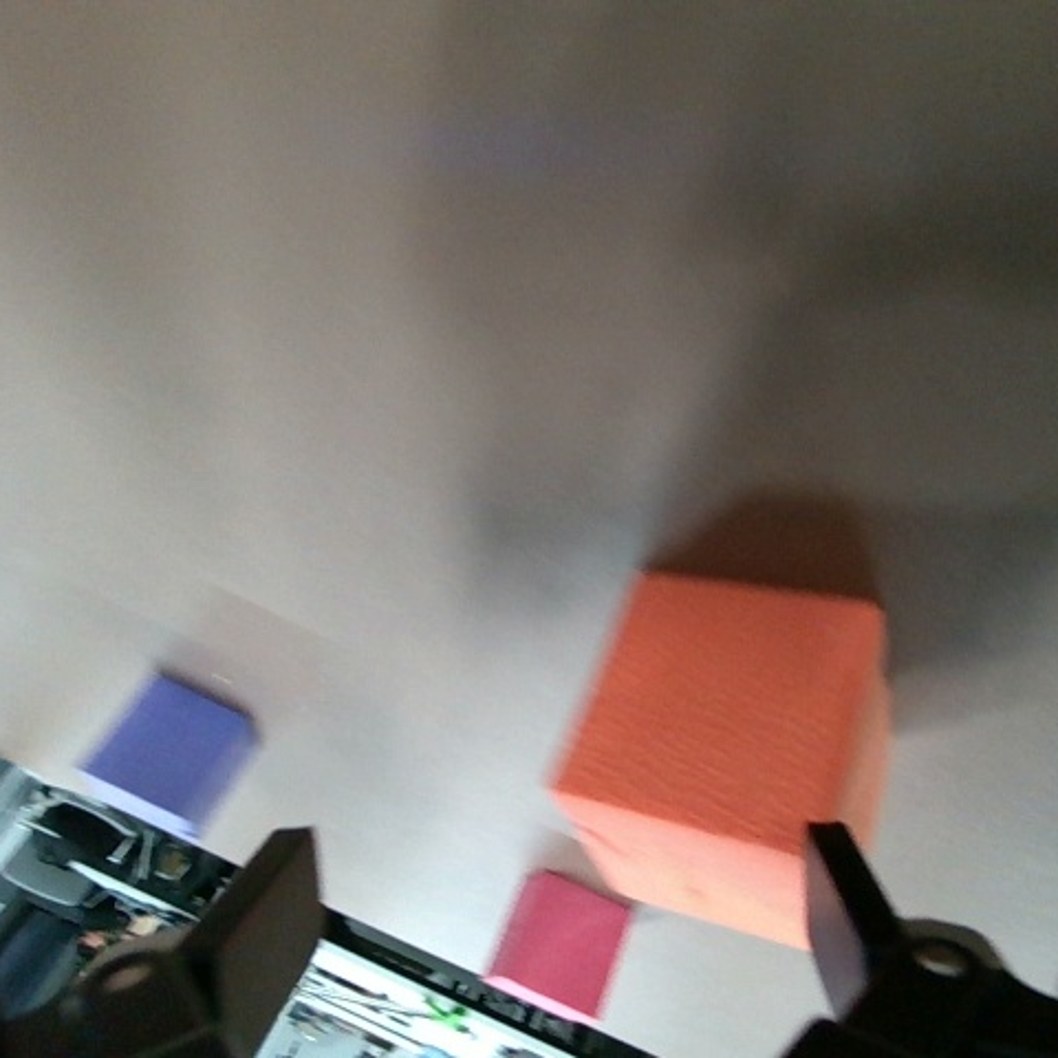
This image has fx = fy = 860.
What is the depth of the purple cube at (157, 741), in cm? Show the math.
Real size ≈ 6.9 cm
Edge pixels: (120, 716), (227, 790)
Size in the image = √((227 − 120)² + (790 − 716)²) = 130 px
Distance from the camera = focal length × real size / size in the image = 860 × 6.9 / 130 = 45.6 cm
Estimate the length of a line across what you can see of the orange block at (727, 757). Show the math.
Real size ≈ 8.1 cm
Edge pixels: (682, 911), (776, 590)
Size in the image = √((776 − 682)² + (911 − 590)²) = 334 px
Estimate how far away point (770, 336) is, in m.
0.146
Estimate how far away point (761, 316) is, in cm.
14.3
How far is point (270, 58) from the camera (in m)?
0.141
